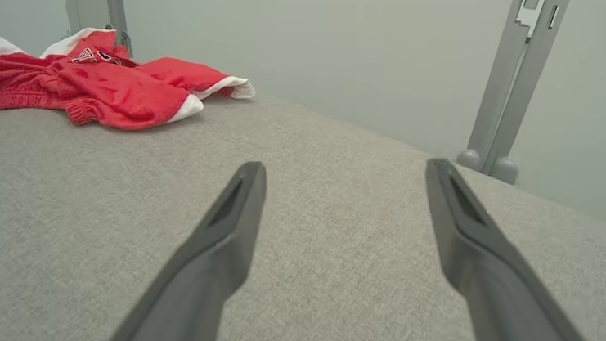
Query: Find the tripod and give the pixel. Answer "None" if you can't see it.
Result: None
Query: Give a pixel on a post, and its distance along the optical axis in centimetres. Answer "None" if you can't see it.
Result: (534, 10), 56.4 centimeters
Query: Give a pixel on the garment, and its distance along the optical axis in centimetres. Answer "None" if you can't see it.
Result: (78, 80), 41.0 centimeters
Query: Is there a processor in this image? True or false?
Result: false
Query: Relative to the camera, is pixel (415, 86) nearer than pixel (167, 183)? True or false?
Result: false
Query: Depth of pixel (339, 91) from the viewer? (Unit: centimetres)
Result: 82.0
